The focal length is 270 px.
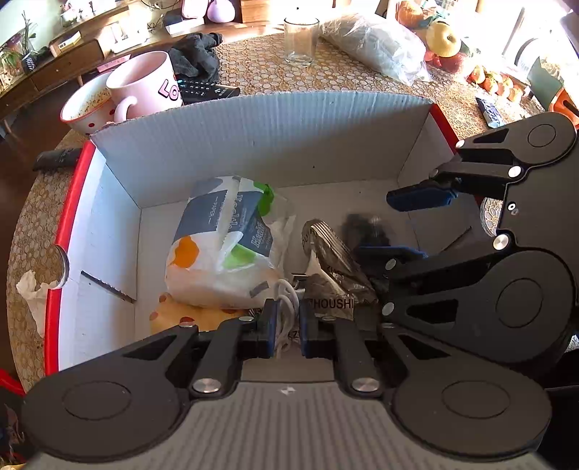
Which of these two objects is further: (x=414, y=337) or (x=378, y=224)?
(x=378, y=224)

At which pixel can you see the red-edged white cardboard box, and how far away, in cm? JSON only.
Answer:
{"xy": [253, 134], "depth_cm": 19.5}

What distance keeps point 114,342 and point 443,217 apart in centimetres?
27.3

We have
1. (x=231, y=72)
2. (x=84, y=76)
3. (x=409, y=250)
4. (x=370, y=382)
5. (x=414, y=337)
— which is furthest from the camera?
(x=84, y=76)

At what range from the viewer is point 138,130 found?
0.168 m

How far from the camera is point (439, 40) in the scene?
1.034 feet

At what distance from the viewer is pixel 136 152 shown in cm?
18.5

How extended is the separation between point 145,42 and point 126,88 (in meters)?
1.517

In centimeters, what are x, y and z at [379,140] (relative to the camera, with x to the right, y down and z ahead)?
(8.1, -8.7, 21.3)

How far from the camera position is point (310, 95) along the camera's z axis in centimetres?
16.9

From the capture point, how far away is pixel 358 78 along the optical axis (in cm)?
35.6

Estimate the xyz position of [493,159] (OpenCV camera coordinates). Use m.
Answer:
(0.113, -0.044, 0.111)

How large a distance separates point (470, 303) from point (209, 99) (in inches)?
13.77

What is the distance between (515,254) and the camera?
0.237ft

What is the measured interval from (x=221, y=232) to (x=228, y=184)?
0.054 m

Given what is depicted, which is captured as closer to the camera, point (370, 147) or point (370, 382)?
point (370, 382)

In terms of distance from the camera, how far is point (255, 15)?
1084 mm

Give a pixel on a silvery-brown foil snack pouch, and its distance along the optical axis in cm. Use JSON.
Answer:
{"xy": [326, 260], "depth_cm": 19.1}

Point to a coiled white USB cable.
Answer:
(286, 300)

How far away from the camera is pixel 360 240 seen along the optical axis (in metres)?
0.239
